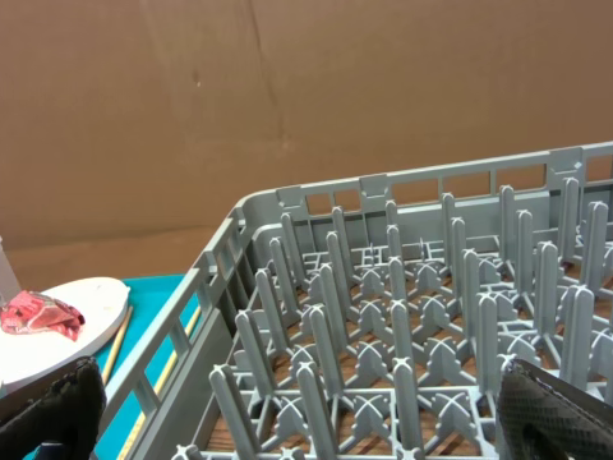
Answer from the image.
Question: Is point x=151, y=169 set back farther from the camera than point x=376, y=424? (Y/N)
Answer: Y

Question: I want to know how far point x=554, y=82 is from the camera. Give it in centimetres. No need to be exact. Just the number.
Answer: 51

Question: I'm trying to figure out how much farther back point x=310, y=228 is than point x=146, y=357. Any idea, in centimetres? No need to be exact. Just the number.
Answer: 23

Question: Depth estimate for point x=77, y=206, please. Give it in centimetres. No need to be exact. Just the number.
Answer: 73

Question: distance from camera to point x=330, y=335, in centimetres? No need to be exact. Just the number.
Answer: 28

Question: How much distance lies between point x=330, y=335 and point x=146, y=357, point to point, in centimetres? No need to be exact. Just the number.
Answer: 12

